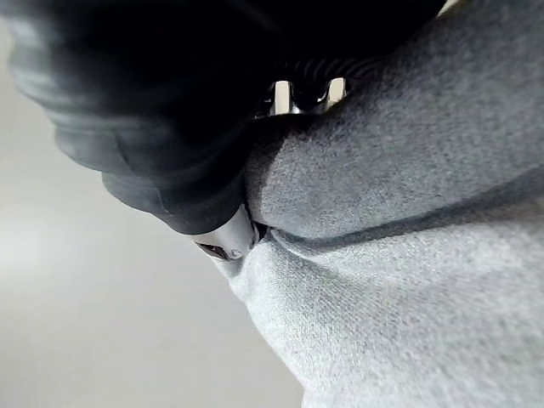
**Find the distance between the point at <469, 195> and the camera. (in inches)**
2.4 inches

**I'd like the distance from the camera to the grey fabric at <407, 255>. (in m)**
0.068 meters

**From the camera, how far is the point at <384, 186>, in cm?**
6.6 centimeters

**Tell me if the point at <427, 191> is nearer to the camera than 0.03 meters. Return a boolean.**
False

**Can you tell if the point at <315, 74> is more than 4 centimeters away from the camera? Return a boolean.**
True

